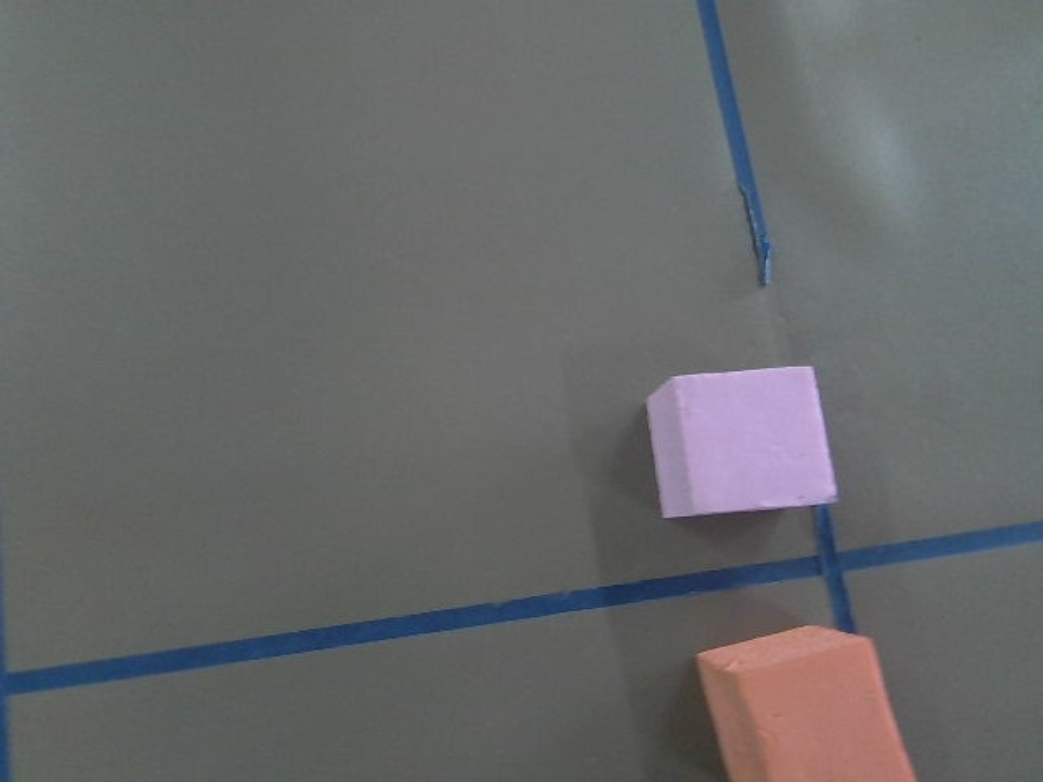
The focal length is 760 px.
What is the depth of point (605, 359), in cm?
38.9
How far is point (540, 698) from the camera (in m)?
0.354
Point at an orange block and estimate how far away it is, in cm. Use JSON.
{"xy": [799, 704], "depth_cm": 30.2}
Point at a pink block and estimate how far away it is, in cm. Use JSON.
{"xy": [743, 439], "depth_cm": 32.4}
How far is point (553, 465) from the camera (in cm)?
37.6
